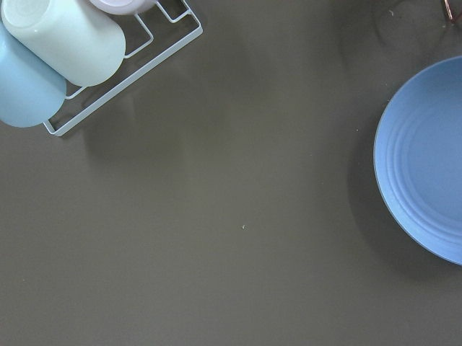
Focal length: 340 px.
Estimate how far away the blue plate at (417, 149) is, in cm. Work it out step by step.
Real size ~ 17.7 cm
Opposite edges: (417, 74), (417, 241)
Apparent size = 241 - 74 = 167 px
Distance = focal length * real size / apparent size = 340 * 17.7 / 167 = 36.0 cm
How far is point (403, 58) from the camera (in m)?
0.39
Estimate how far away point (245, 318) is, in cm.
37.9
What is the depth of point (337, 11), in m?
0.40
